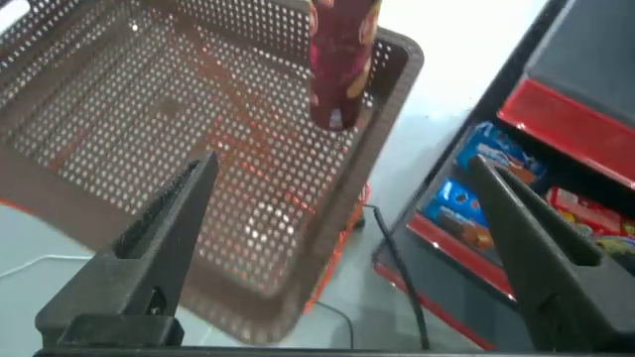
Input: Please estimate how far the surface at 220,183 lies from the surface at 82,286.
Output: around 12.5 in
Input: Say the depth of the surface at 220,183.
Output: around 15.1 in
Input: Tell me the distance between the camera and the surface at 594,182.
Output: around 23.1 in
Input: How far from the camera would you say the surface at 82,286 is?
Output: around 2.8 in
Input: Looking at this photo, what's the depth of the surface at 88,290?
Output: around 2.8 in
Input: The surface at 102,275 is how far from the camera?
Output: around 2.9 in
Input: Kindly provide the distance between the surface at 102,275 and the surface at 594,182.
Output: around 29.8 in
